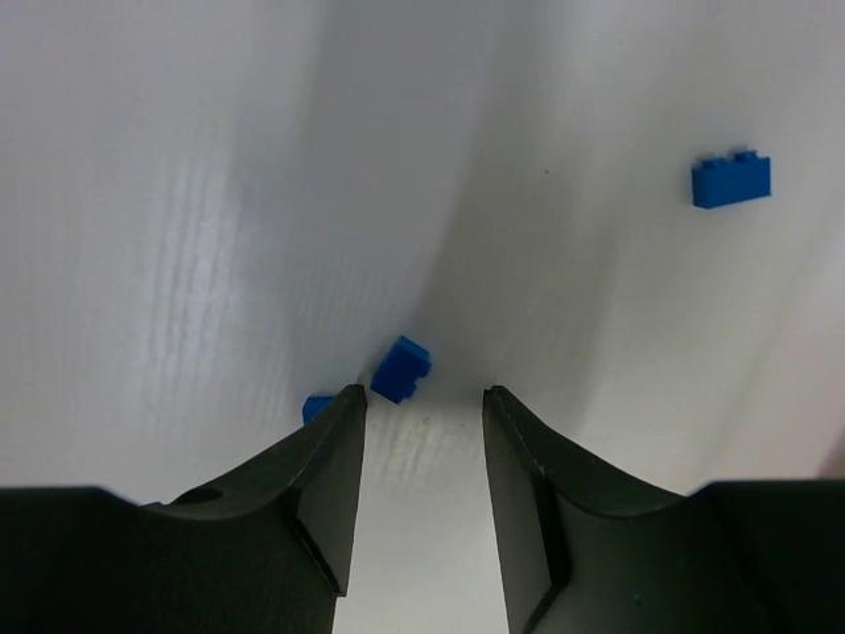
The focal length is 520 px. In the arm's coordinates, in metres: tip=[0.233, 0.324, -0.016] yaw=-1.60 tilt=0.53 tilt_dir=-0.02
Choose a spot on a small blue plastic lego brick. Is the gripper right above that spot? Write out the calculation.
Small blue plastic lego brick: pixel (400, 369)
Spot straight below the gripper: (422, 399)
Gap right in the image: about -0.006 m
Gap up in the image: about 0.011 m
Image right, in the arm's axes = (cos(yaw), sin(yaw)) = (cos(-1.60), sin(-1.60)) = (-0.029, -1.000)
Image up, in the arm's axes = (-sin(yaw), cos(yaw)) = (1.000, -0.029)
Move = gap right * image right + gap up * image up = -0.006 * (-0.029, -1.000) + 0.011 * (1.000, -0.029) = (0.011, 0.006) m
Goal = tip + move = (0.233, 0.324) + (0.011, 0.006) = (0.244, 0.330) m
Distance to move = sqrt(0.011^2 + 0.006^2) = 0.013 m
Lined up (within 0.02 m)? 0.013 < 0.02, so yes
